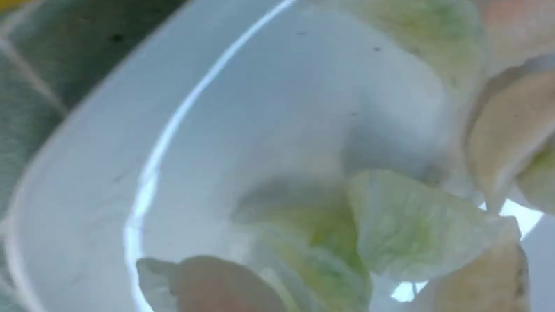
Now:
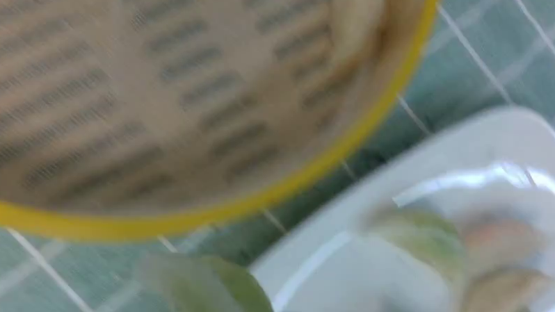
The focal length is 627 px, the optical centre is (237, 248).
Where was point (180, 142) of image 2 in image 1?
out of view
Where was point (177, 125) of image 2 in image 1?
out of view
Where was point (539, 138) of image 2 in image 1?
out of view
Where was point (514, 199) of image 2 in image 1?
out of view
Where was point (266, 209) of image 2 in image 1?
out of view
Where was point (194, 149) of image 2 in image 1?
out of view
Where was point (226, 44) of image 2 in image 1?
out of view
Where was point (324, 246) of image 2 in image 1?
[250, 32]
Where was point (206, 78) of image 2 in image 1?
out of view
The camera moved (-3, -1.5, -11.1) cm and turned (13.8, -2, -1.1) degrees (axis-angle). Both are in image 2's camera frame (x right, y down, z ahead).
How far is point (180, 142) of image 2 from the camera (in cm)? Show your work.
Same point in image 1: out of view, so can't triangulate
Depth by eye ~ 26.4 cm
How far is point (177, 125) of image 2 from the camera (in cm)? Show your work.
Same point in image 1: out of view, so can't triangulate
Depth by eye ~ 26.3 cm
